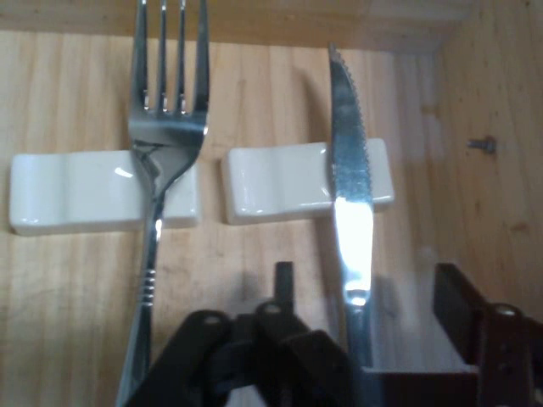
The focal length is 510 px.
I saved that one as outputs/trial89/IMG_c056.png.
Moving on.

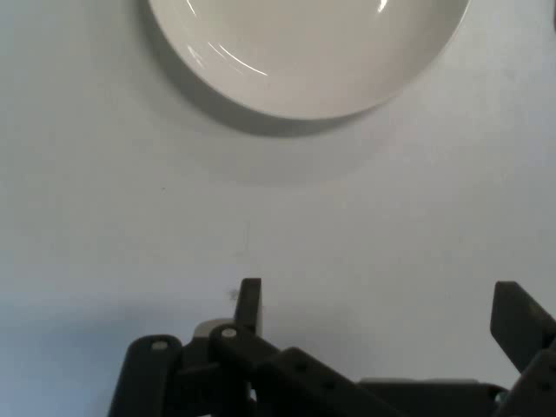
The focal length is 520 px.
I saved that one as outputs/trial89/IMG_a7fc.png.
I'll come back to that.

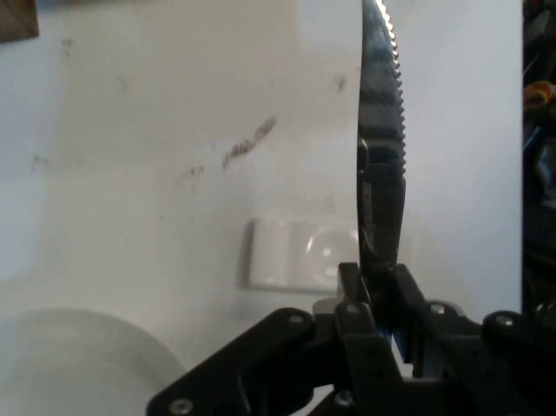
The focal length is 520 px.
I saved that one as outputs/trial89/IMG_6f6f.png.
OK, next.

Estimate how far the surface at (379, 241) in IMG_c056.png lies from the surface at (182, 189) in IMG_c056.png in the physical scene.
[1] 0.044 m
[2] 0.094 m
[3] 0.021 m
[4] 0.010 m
2

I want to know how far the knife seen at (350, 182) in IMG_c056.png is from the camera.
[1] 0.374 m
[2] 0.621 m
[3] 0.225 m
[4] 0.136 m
3

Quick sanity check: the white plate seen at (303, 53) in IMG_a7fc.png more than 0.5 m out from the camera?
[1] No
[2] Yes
1

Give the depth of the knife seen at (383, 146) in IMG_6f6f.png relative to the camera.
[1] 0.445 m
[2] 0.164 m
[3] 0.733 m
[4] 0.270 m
2

